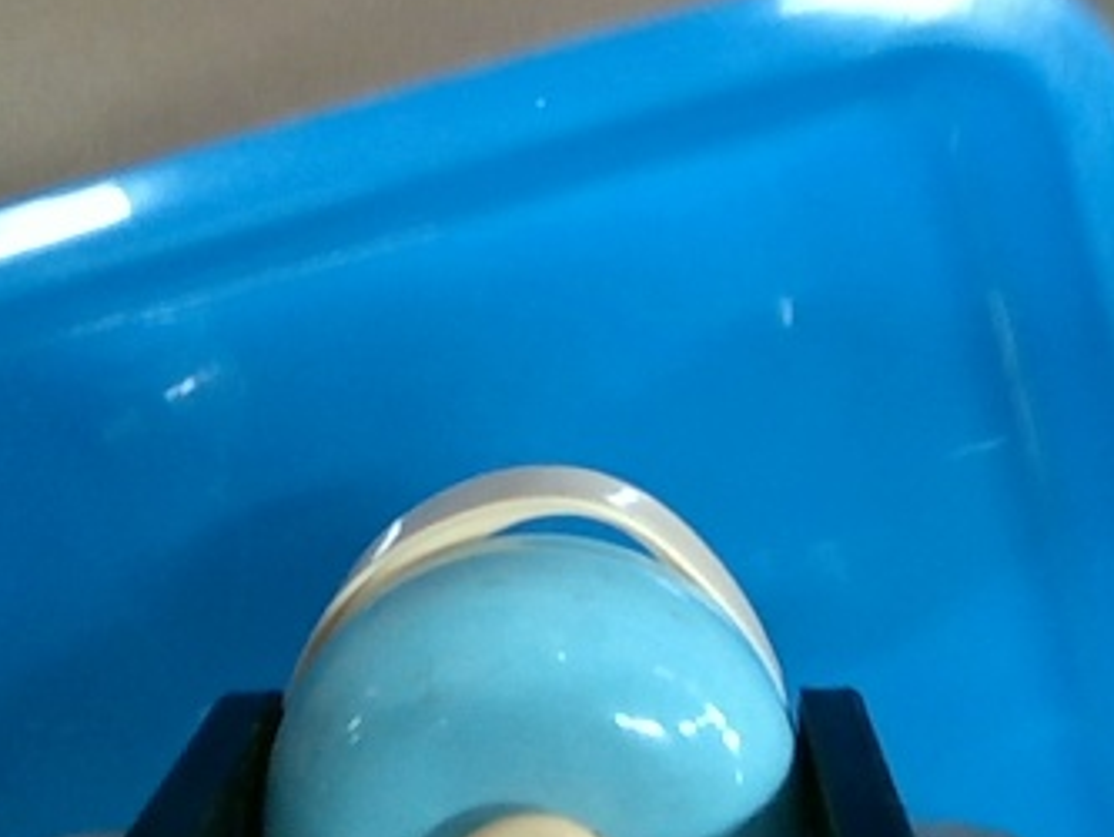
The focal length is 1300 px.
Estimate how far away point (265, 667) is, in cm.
24.8
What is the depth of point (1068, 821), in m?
0.248
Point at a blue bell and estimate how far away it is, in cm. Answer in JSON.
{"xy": [523, 765], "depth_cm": 12.3}
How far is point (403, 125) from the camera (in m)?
0.201
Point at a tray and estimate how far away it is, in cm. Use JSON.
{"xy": [553, 118], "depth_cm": 20.1}
